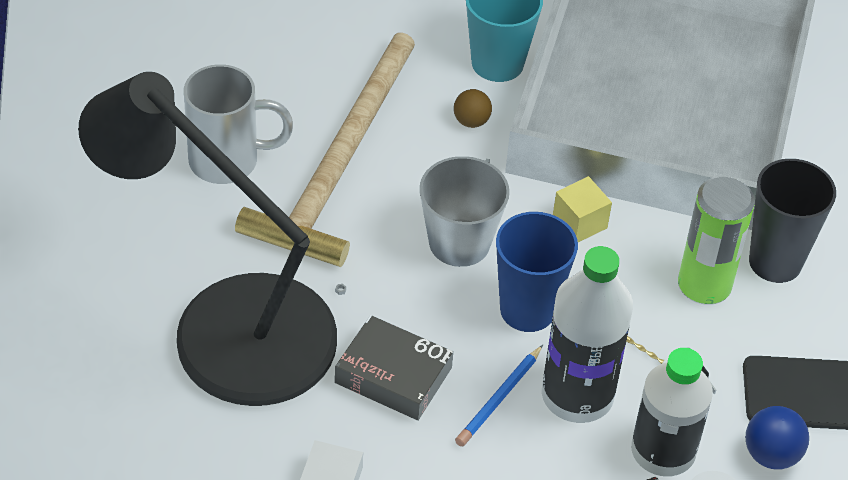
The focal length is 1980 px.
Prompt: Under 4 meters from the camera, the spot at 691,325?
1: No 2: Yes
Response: 2

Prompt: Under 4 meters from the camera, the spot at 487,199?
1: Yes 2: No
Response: 1

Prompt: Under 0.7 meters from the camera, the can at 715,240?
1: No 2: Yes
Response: 1

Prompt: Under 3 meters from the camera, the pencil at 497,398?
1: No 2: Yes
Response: 2

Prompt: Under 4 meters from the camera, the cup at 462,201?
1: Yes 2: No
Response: 1

